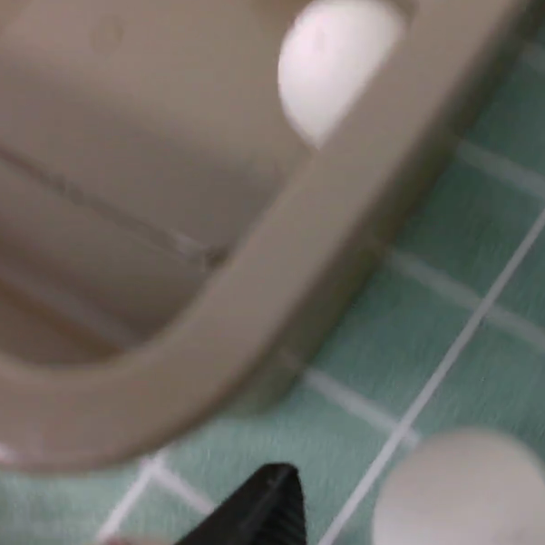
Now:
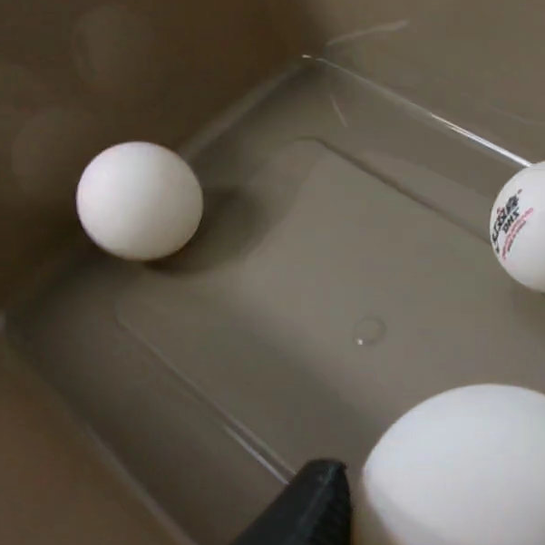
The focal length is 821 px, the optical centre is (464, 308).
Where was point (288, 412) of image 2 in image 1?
[26, 114]
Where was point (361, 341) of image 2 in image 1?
[98, 45]
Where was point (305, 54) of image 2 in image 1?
out of view
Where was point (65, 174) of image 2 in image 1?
out of view
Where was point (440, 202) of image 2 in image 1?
out of view
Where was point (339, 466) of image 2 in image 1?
on the gripper
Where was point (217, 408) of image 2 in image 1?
out of view
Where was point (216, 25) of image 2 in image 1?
out of view
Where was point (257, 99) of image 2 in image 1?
out of view
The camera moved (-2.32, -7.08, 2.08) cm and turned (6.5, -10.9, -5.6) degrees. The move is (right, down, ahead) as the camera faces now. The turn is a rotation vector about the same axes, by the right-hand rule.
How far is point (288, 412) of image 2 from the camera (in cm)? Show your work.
In image 1: (26, 114)
Lens distortion: small
Without the rotation = (26, 114) rotated by (-6.5, 10.9, 5.6) degrees = (231, 190)
Disparity in y = 190 - 412 = -222 px
Pixels from centre = 190 - 308 = -118 px
Depth = (focal length × move down - pixels from centre × move ahead) / disparity = (821 × (-7.08) - (-118) × 2.08) / (-222) = (-5812.68 - (-245.44)) / (-222) = -5567.24 / (-222) = 25.1 cm
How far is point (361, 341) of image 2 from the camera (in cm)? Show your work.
In image 1: (98, 45)
Lens distortion: small
Without the rotation = (98, 45) rotated by (-6.5, 10.9, 5.6) degrees = (300, 133)
Disparity in y = 133 - 341 = -208 px
Pixels from centre = 133 - 308 = -175 px
Depth = (focal length × move down - pixels from centre × move ahead) / disparity = (821 × (-7.08) - (-175) × 2.08) / (-208) = (-5812.68 - (-364)) / (-208) = -5448.68 / (-208) = 26.2 cm
